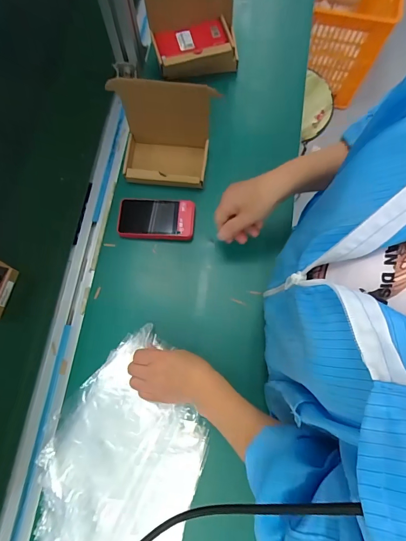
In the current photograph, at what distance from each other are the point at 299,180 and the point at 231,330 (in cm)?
24.4

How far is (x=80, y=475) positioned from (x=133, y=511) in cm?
8.6

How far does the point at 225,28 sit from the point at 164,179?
1.004 feet

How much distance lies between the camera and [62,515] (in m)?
0.438

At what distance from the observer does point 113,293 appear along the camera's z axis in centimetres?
52.4

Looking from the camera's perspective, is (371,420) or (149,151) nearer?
(371,420)

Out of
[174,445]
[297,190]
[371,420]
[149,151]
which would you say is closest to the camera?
[371,420]

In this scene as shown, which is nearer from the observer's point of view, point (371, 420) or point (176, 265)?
point (371, 420)

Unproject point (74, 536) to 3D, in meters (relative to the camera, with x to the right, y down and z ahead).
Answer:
(-0.165, 0.342, 0.428)

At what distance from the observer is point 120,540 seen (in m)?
0.430

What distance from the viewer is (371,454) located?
0.458ft

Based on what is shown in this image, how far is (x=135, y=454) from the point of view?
1.479 feet

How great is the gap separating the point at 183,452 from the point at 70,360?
0.207 meters

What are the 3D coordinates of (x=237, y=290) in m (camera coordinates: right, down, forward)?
(0.056, 0.032, 0.540)

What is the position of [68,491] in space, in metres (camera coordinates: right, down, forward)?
(-0.179, 0.295, 0.445)

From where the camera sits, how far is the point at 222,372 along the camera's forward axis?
49.0 cm

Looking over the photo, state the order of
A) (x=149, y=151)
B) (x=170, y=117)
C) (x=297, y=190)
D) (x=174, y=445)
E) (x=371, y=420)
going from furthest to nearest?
(x=149, y=151)
(x=170, y=117)
(x=174, y=445)
(x=297, y=190)
(x=371, y=420)

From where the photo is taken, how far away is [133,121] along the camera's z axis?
0.541m

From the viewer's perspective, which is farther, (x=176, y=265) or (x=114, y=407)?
(x=176, y=265)

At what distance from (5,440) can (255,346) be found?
44.3 cm

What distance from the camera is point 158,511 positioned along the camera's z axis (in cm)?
43.7

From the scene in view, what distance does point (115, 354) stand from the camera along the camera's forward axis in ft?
1.606

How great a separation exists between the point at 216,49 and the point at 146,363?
1.794 feet
